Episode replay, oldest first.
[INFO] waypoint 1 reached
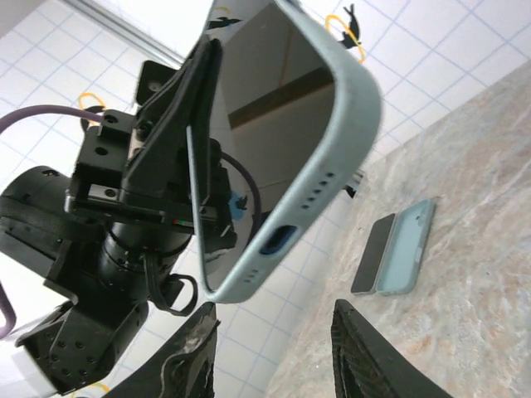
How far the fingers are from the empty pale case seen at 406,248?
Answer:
0.437 m.
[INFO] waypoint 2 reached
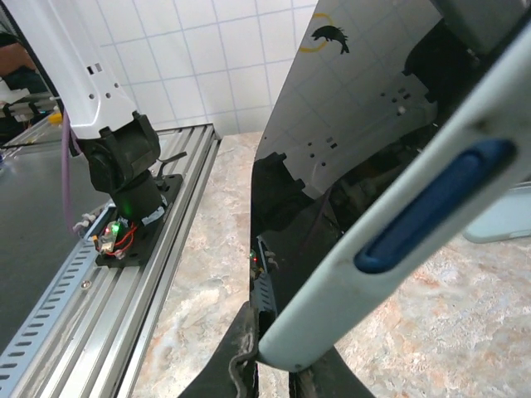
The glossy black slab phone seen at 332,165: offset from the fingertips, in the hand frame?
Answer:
Right: 0.022 m / up: 0.030 m / forward: 0.048 m.
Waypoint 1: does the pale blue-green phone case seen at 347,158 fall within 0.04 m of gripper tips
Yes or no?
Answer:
No.
